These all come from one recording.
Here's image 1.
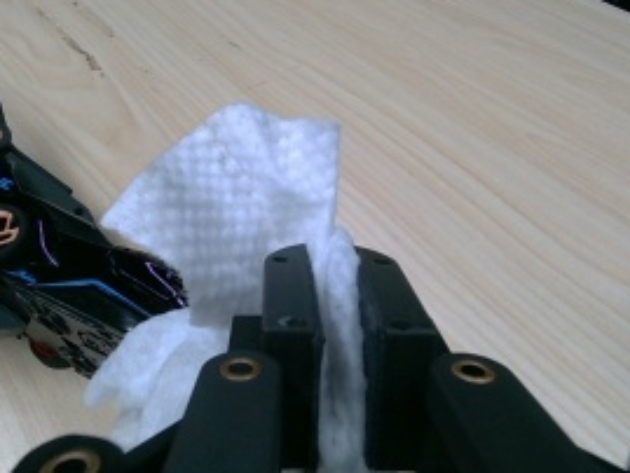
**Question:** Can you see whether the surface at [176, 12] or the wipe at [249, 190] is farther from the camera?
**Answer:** the surface at [176, 12]

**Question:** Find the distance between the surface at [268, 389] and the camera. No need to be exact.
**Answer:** 63mm

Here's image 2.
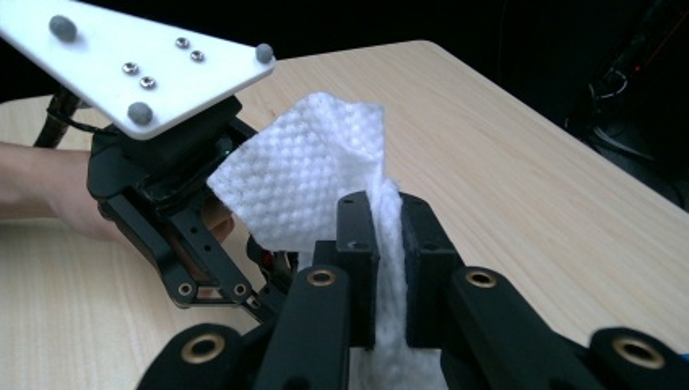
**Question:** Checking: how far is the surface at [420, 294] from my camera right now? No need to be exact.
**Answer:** 75mm

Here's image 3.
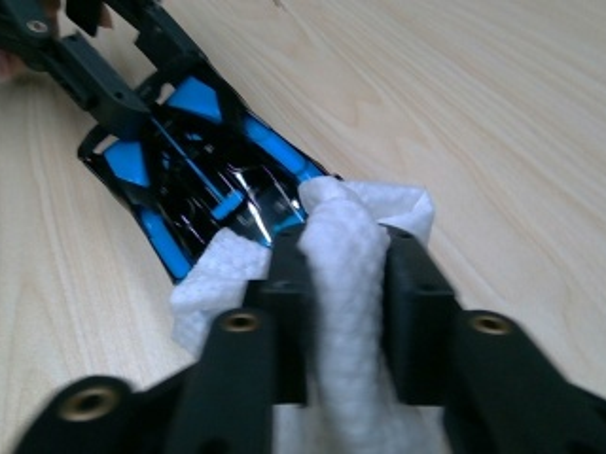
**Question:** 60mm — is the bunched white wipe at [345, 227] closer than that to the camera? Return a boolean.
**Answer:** false

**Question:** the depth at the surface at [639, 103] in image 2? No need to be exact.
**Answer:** 1632mm

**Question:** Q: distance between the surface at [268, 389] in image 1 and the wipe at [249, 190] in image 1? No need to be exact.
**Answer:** 47mm

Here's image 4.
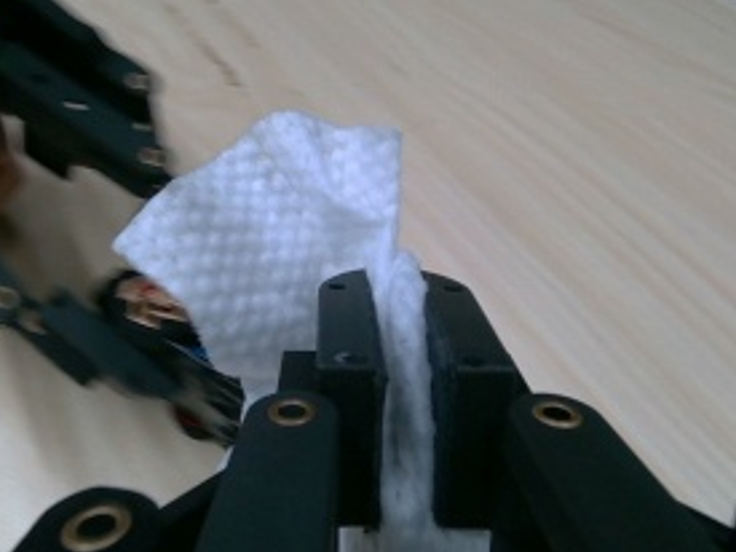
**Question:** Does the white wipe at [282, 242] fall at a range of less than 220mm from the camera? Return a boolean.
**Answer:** true

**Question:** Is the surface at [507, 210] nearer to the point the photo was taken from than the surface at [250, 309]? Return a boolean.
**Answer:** false

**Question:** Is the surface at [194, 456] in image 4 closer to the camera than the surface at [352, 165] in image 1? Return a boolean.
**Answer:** true

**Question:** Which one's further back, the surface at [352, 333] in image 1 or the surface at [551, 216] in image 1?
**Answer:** the surface at [551, 216] in image 1

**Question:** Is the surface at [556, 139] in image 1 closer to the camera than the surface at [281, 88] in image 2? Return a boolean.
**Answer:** true

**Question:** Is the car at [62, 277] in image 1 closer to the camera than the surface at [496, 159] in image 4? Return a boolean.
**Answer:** true

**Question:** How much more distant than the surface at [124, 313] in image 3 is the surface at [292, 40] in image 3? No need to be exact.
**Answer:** 114mm

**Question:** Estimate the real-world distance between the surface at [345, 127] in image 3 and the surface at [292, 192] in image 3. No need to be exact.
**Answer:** 83mm

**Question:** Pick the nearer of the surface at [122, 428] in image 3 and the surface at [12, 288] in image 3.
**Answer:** the surface at [122, 428] in image 3

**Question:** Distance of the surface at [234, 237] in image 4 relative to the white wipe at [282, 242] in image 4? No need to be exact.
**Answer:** 10mm

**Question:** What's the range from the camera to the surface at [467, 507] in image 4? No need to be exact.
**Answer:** 78mm

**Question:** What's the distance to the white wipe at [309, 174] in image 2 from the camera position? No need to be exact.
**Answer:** 115mm

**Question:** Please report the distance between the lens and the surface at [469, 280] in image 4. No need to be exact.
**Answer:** 224mm

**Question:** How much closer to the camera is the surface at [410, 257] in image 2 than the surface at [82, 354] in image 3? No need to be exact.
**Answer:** 66mm

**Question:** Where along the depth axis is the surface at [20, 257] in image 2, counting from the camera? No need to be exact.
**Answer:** 254mm

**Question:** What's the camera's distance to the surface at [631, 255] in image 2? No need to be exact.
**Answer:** 325mm

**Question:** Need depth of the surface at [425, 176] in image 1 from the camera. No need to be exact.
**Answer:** 255mm

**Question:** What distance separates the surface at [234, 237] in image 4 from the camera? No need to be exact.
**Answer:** 113mm

